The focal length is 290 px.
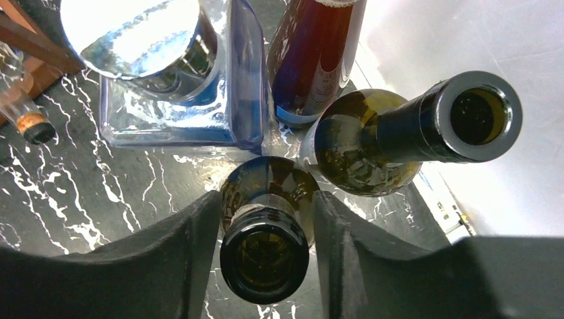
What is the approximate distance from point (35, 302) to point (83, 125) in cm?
40.7

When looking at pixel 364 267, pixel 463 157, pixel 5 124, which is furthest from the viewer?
pixel 5 124

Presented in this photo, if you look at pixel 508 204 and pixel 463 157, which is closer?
pixel 463 157

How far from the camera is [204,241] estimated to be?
0.120 m

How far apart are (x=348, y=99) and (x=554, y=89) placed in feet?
0.488

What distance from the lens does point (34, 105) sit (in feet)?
1.106

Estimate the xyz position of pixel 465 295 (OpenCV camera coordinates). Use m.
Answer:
(0.024, 0.018, 0.038)

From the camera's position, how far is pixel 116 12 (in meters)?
0.070

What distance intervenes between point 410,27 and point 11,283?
0.354m

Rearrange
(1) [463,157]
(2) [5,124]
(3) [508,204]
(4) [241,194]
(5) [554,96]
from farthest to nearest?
(2) [5,124] > (3) [508,204] > (5) [554,96] > (4) [241,194] > (1) [463,157]

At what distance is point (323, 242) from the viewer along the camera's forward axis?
12.3 centimetres

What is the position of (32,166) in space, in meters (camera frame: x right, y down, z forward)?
(-0.321, 0.009, 0.372)

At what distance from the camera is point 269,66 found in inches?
9.04

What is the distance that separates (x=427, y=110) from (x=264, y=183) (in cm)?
9.6

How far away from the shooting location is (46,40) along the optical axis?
321 millimetres

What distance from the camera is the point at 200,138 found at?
105mm

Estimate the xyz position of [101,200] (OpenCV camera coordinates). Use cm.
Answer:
(-23.3, 5.3, 37.3)

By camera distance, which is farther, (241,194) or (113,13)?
(241,194)

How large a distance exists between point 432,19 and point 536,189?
0.609 ft

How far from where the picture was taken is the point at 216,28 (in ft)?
0.318

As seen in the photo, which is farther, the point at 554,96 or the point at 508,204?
the point at 508,204

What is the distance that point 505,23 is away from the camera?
0.211 meters

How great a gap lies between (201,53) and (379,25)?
0.333m
